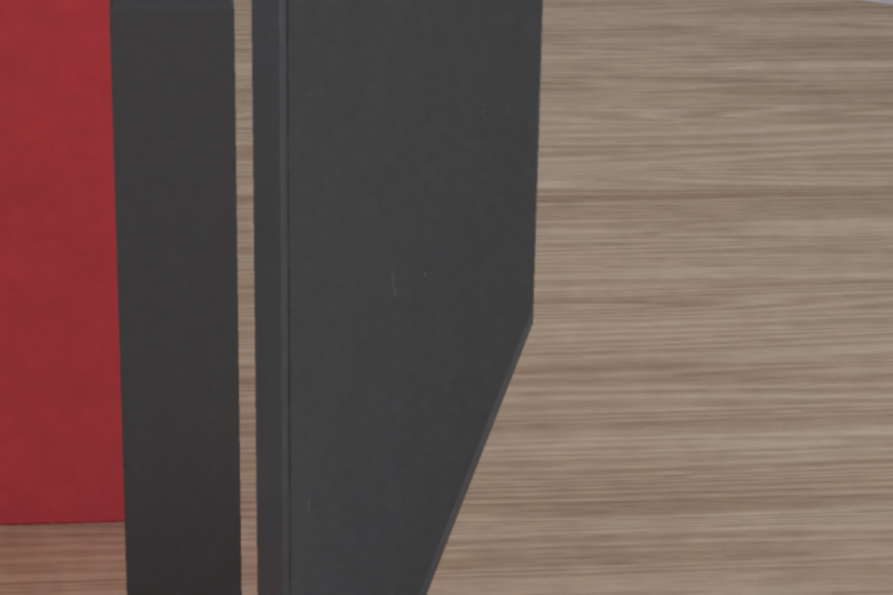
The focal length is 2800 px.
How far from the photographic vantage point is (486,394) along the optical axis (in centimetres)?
125.5

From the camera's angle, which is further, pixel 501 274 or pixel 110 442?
pixel 110 442

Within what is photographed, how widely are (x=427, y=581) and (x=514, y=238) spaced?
0.226m

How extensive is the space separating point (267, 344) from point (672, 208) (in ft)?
9.479

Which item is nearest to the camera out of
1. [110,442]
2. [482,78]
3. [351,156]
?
[351,156]

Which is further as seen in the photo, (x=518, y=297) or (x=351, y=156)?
(x=518, y=297)

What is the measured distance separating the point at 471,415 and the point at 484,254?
0.230ft

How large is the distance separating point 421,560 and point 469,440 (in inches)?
4.39

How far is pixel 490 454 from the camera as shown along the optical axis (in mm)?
2986

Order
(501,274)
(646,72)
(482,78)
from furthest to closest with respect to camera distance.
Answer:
(646,72)
(501,274)
(482,78)

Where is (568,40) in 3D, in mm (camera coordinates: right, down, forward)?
(192, -403, 4385)

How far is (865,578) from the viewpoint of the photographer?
8.983ft

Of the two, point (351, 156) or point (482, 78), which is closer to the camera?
point (351, 156)

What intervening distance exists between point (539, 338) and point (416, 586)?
217.7cm

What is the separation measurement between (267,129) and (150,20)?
3.759 ft

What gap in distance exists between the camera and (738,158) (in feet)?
12.734

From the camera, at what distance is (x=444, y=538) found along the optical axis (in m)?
1.171

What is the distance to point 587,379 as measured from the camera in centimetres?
317.2

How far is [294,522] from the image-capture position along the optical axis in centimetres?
86.4

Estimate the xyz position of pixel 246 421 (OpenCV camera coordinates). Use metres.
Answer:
(-0.218, 0.135, 3.052)

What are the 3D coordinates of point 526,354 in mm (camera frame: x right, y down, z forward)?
(93, 66, 3235)

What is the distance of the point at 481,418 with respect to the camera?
4.091ft

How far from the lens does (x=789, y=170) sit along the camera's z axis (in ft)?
12.593
